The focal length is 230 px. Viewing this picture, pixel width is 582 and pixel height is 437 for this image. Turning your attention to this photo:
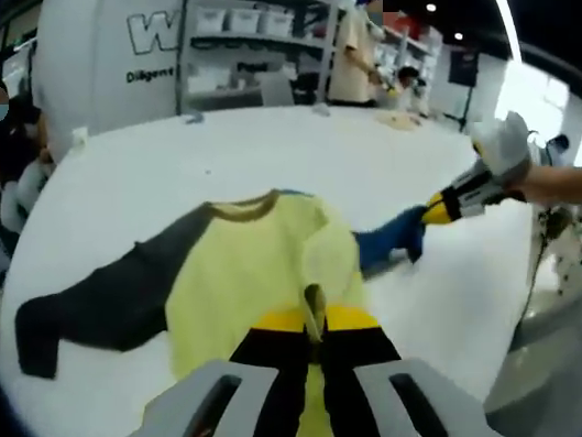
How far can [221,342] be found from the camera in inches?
7.80

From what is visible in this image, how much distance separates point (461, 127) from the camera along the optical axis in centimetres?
164.1

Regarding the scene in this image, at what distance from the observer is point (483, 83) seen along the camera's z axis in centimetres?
303.2

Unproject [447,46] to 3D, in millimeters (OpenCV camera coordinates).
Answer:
(3427, -3812, 3290)

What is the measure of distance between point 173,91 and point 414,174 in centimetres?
251.9

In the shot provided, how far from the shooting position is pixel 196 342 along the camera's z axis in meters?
0.193

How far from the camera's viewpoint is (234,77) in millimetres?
2323

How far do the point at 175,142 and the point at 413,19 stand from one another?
4748mm

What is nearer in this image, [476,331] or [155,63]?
[476,331]

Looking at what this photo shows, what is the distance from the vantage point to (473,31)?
8.483 feet

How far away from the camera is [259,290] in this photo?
256 millimetres

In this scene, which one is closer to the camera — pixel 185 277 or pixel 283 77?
pixel 185 277

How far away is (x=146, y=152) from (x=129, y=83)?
6.909ft

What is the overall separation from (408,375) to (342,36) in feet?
5.651

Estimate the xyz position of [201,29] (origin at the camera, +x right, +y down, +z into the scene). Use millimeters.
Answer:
(-825, -1596, 1424)

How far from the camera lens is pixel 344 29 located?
3.792ft

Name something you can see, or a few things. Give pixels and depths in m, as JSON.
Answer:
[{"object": "blue cuff", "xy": [395, 237], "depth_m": 0.301}, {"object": "yellow long-sleeved shirt", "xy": [252, 257], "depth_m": 0.296}, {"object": "brown collar", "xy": [243, 207], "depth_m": 0.372}, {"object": "standing person", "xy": [357, 47], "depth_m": 1.198}, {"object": "white round table", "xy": [153, 168], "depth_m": 0.471}]

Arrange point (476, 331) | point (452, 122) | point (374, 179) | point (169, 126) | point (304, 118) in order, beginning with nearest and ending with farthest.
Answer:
1. point (476, 331)
2. point (374, 179)
3. point (169, 126)
4. point (304, 118)
5. point (452, 122)
